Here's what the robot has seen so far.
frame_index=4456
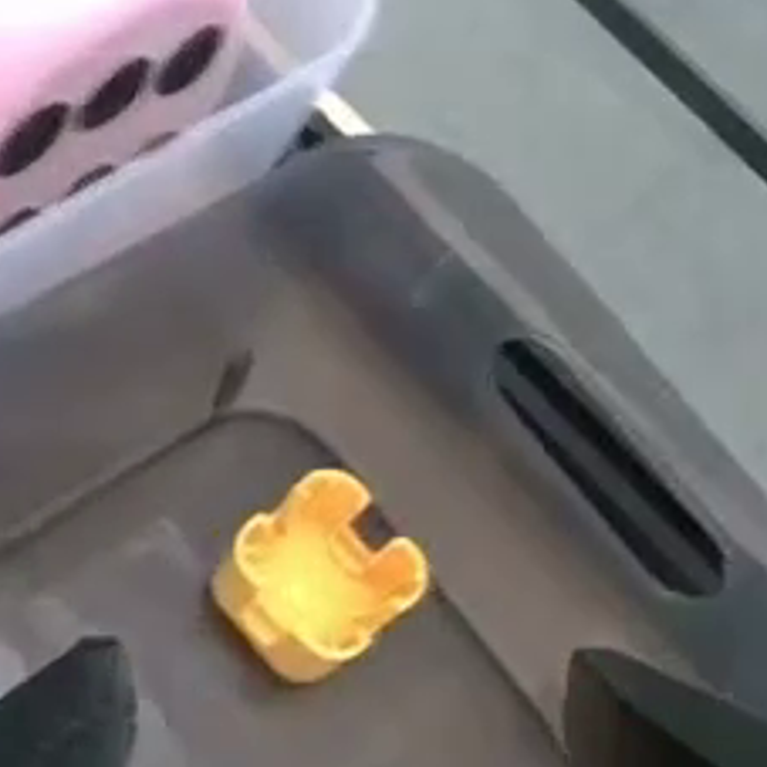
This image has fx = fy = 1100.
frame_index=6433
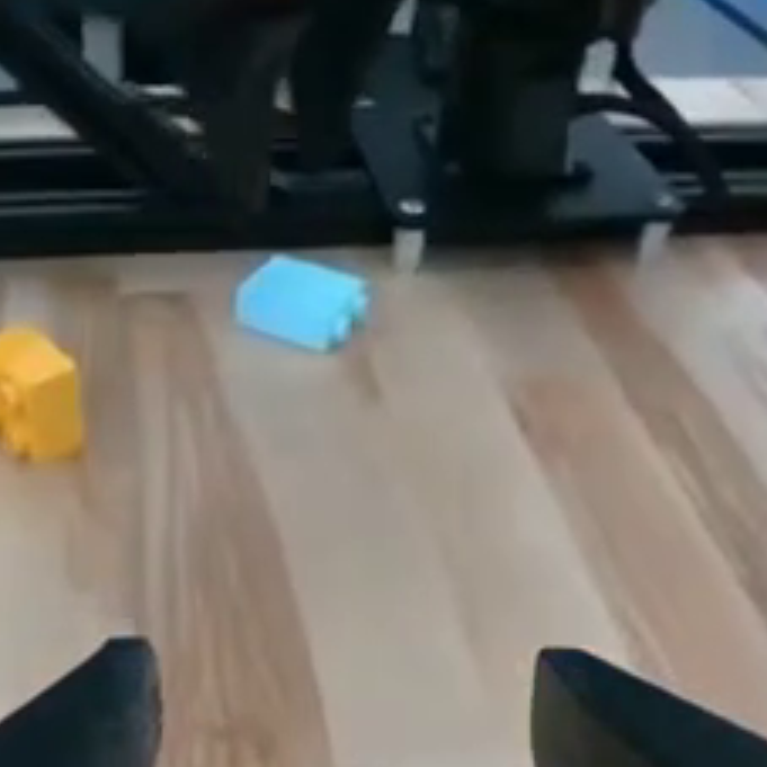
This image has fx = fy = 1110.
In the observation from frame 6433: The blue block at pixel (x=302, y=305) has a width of 4.7 centimeters.
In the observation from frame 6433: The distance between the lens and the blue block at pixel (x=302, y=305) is 40.5 centimeters.
